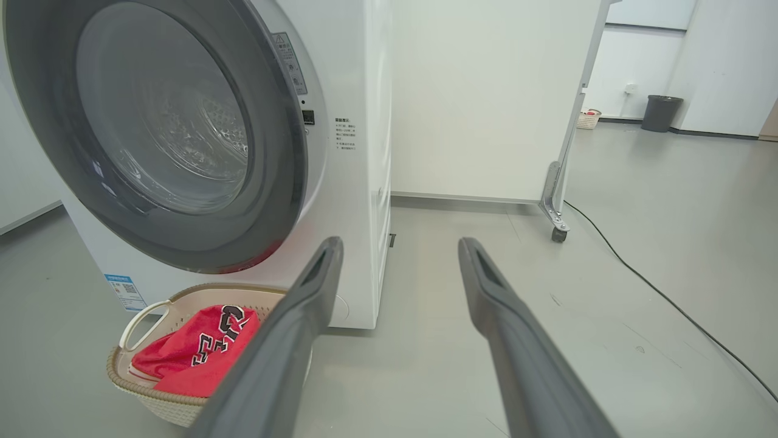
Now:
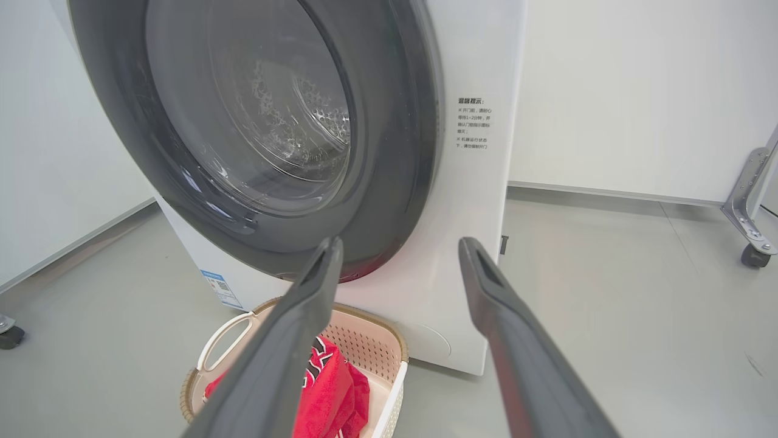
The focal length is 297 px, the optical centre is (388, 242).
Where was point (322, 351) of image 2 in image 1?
[241, 318]
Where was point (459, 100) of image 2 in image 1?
[335, 119]
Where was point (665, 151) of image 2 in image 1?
[498, 165]
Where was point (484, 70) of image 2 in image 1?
[347, 102]
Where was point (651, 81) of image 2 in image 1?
[482, 116]
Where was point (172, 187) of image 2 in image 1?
[88, 186]
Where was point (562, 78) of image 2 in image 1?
[424, 112]
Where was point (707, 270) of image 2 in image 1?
[531, 246]
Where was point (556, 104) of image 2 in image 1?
[422, 131]
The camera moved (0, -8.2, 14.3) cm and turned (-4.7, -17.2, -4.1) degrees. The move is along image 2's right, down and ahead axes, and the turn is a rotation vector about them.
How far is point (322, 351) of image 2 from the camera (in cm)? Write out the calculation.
Match in image 1: (241, 318)
Lens distortion: small
Corrected for the turn = (241, 318) rotated by (4.7, 17.2, 4.1) degrees = (338, 280)
Disparity in y = 280 − 351 = -71 px
Pixels from centre = 280 − 242 = 38 px
Depth = (focal length × move down − pixels from centre × move ahead) ÷ disparity = (297 × (-8.2) − 38 × 14.3) ÷ (-71) = (-2435.4 − 543.4) ÷ (-71) = -2978.8 ÷ (-71) = 42.0 cm
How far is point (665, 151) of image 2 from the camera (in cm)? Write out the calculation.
Match in image 1: (498, 165)
Lens distortion: too large to triangulate
Estimated depth ≈ 72.3 cm
